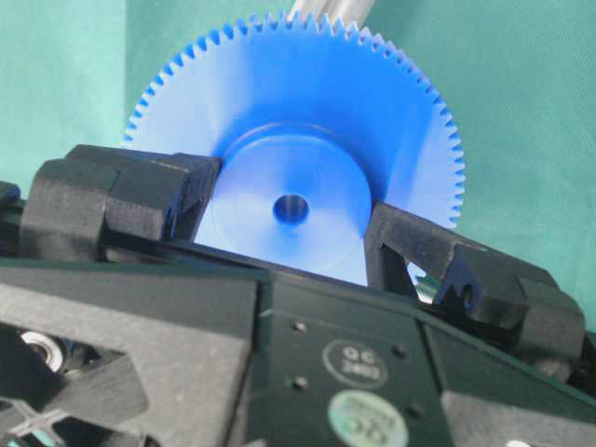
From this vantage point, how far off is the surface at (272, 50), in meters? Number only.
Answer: 0.169
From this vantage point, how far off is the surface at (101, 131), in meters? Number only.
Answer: 0.283
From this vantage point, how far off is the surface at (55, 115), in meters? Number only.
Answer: 0.276
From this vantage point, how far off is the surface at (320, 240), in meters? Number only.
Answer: 0.181
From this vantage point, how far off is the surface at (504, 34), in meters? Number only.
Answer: 0.279
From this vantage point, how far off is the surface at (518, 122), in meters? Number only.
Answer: 0.293
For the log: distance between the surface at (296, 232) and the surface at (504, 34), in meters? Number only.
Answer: 0.165
